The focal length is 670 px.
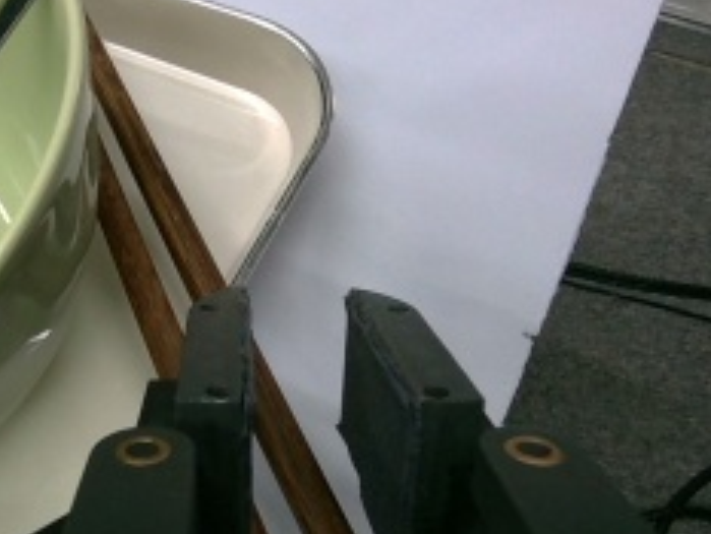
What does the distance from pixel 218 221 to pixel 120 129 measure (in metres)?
0.031

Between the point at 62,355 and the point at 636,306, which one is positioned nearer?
the point at 62,355

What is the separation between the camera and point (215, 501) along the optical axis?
0.070m

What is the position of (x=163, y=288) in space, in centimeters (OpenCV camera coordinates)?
(-3.8, 0.4, 12.7)

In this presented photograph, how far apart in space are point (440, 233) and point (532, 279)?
2.2 cm

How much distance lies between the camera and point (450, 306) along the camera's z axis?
0.148 metres

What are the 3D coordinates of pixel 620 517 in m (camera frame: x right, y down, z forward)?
(0.023, 0.022, 0.061)

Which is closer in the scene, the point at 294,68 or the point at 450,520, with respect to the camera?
the point at 450,520

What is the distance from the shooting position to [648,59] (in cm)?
105.0

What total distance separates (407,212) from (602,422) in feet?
2.323

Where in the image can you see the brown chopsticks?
[267,410]

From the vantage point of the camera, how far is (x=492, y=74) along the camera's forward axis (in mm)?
180

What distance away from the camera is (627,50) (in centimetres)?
18.8

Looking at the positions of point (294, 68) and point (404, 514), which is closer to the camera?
point (404, 514)

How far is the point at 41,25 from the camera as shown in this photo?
101mm

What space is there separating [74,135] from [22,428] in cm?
7.2

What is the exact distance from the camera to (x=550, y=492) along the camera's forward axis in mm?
64

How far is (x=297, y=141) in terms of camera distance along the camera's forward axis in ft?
0.520
